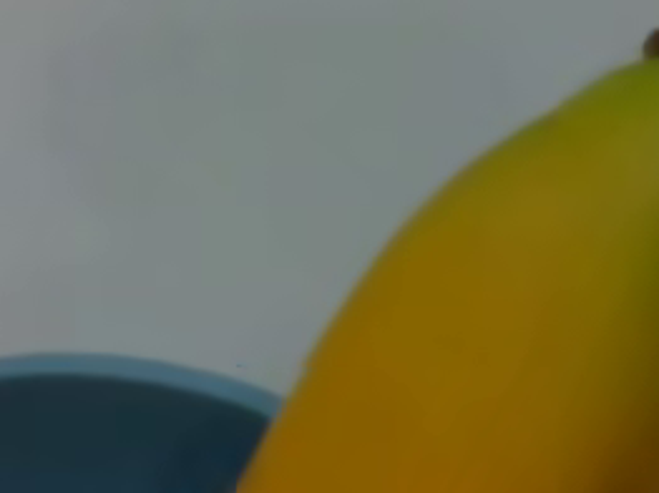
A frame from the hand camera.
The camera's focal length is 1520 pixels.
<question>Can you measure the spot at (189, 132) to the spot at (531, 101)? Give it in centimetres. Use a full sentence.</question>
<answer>The distance separating the spot at (189, 132) and the spot at (531, 101) is roughly 7.3 cm.</answer>
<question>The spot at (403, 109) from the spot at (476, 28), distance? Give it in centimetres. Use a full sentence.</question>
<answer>Taking depth into account, the spot at (403, 109) and the spot at (476, 28) are 2.5 cm apart.</answer>
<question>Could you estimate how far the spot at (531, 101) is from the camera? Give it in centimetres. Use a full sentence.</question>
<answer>The depth of the spot at (531, 101) is 31.3 cm.</answer>
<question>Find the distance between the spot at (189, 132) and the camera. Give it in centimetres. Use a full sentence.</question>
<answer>The distance between the lens and the spot at (189, 132) is 32.7 cm.</answer>
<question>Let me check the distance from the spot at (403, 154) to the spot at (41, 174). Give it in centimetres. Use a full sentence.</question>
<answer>The spot at (403, 154) and the spot at (41, 174) are 8.0 cm apart.</answer>
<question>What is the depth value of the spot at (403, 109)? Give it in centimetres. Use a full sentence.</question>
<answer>The distance between the lens and the spot at (403, 109) is 31.8 cm.</answer>
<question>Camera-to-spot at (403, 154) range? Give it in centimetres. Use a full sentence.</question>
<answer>In this image, the depth of the spot at (403, 154) is roughly 31.2 cm.</answer>
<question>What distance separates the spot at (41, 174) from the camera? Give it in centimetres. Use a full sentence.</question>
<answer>The distance from the camera to the spot at (41, 174) comes out to 33.0 cm.</answer>
